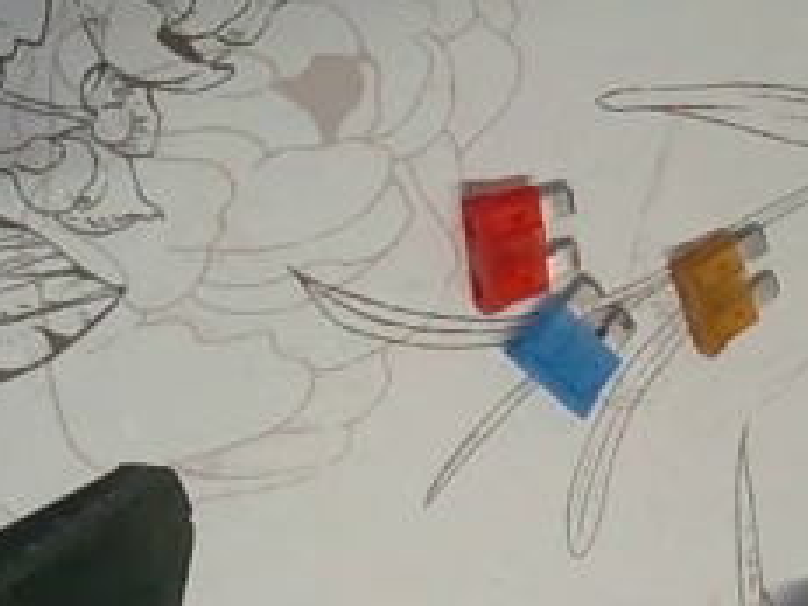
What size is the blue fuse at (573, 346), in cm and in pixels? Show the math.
Real size ≈ 1.7 cm
Endpoints: (541, 382), (606, 310)
Apparent size = √((606 - 541)² + (382 - 310)²) = 97 px
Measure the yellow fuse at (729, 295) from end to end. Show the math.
Real size ≈ 1.9 cm
Endpoints: (712, 234), (740, 332)
Apparent size = √((740 - 712)² + (332 - 234)²) = 102 px
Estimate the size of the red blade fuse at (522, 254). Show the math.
Real size ≈ 1.9 cm
Endpoints: (514, 179), (527, 297)
Apparent size = √((527 - 514)² + (297 - 179)²) = 119 px
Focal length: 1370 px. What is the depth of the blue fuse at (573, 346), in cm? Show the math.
Depth = focal length · real size / apparent size = 1370 · 1.7 / 97 = 24.0 cm
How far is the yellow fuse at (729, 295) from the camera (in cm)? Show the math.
Depth = focal length · real size / apparent size = 1370 · 1.9 / 102 = 25.5 cm
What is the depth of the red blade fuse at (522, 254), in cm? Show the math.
Depth = focal length · real size / apparent size = 1370 · 1.9 / 119 = 21.9 cm
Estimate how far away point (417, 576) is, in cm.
23.5
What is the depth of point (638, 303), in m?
0.24
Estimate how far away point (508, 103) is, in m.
0.21
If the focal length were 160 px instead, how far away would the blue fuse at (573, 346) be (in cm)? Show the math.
Depth = focal length · real size / apparent size = 160 · 1.7 / 97 = 2.8 cm
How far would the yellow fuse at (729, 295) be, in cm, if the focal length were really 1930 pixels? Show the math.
Depth = focal length · real size / apparent size = 1930 · 1.9 / 102 = 36.0 cm
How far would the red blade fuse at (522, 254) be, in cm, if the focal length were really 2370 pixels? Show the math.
Depth = focal length · real size / apparent size = 2370 · 1.9 / 119 = 37.8 cm
